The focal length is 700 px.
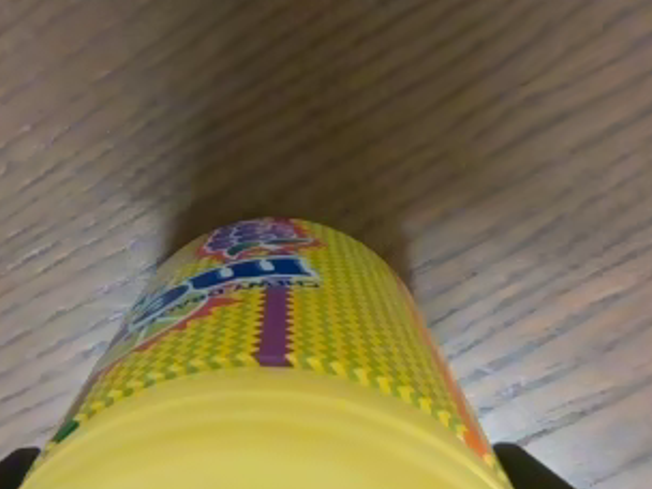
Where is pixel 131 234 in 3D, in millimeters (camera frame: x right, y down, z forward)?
(-40, -2, 139)

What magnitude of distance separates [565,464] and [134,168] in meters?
0.105

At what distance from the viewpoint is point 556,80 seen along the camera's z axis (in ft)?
0.424

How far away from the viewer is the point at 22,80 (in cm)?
13.2

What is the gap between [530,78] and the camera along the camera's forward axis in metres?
0.129

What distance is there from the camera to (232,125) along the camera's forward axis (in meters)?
0.133

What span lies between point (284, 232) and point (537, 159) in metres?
0.049

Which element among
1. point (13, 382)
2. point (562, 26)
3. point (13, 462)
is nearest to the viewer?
point (13, 462)

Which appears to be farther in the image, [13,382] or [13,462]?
[13,382]

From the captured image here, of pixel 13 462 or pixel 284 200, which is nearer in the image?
pixel 13 462

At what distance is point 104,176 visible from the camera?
0.136m

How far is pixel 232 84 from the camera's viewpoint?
131 mm

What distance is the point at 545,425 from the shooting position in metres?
0.144

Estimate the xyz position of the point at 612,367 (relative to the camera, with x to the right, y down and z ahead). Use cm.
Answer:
(5.5, 2.4, 14.1)

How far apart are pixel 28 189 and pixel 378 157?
0.071 meters

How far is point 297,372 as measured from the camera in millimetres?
62

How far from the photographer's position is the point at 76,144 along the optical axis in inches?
5.32

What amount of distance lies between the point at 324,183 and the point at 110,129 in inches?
1.72

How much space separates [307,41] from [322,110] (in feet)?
0.042

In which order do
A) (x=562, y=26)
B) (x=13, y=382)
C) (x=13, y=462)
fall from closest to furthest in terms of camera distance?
(x=13, y=462) < (x=562, y=26) < (x=13, y=382)

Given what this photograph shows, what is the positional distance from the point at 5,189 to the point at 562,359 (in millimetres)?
117

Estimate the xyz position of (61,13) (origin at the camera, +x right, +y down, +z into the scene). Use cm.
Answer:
(-5.1, -4.4, 12.9)
